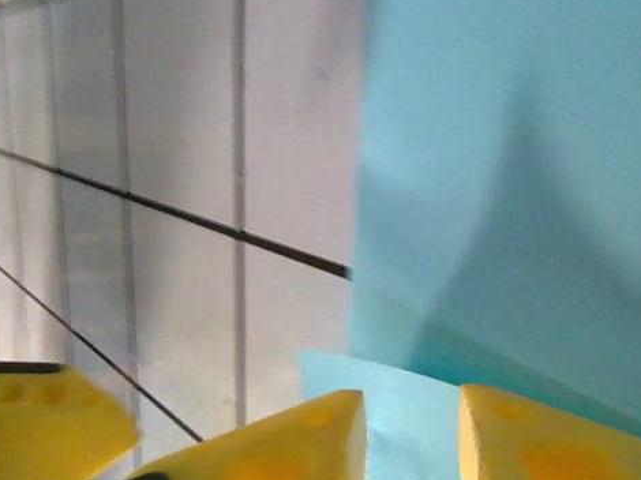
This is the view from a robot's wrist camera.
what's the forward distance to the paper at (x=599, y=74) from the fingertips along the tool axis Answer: 3.9cm
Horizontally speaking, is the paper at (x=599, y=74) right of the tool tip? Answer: yes
